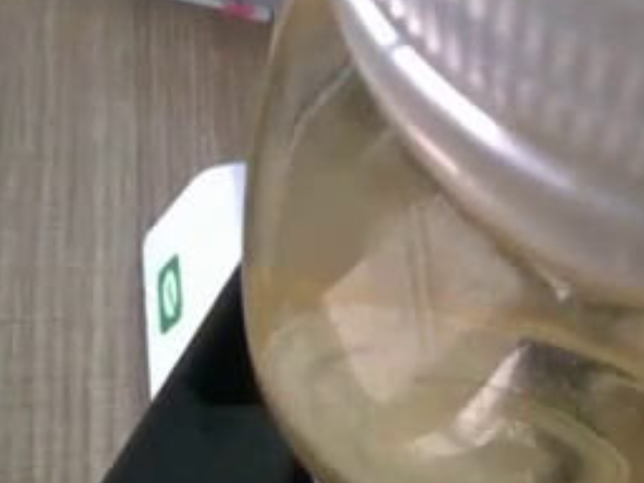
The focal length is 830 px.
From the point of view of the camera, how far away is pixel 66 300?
0.243 metres

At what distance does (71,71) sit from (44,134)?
24 millimetres

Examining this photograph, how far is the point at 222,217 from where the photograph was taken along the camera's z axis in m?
0.206

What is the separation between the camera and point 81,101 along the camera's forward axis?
0.878ft

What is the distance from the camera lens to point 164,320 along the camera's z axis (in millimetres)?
224

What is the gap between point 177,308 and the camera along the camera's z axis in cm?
21.7

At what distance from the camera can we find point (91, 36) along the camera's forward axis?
0.277 meters

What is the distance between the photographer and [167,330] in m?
0.223

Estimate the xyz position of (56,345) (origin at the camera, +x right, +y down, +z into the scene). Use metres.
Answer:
(-0.068, 0.027, 0.237)

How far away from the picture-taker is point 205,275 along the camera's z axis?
206mm

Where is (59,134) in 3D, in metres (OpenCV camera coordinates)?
(-0.075, -0.032, 0.260)

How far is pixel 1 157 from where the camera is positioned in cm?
25.1

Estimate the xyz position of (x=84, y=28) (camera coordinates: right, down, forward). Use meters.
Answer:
(-0.073, -0.068, 0.278)
